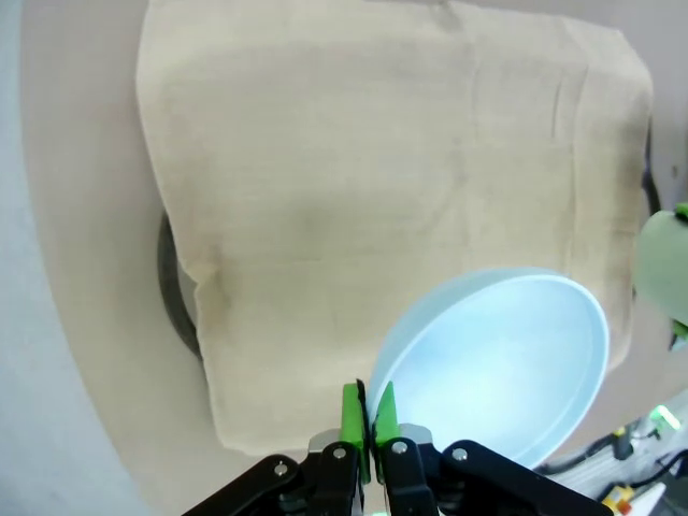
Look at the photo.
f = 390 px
Looking at pixel (260, 418) and pixel (400, 86), the camera sits closer to pixel (400, 86).
Measured from the camera, the mat near (376, 183) is 0.262 meters away.
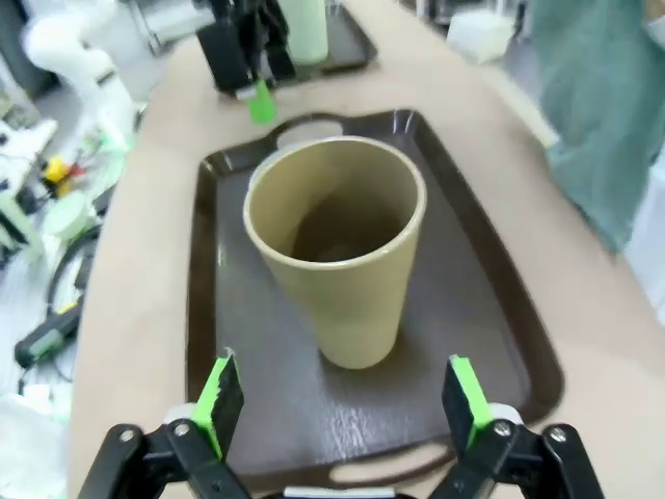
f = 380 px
Looking at pixel (129, 17) and the brown cup near (337, 244), the camera sits closer to the brown cup near (337, 244).
Measured from the camera, pixel (614, 197) is 0.289 meters away.
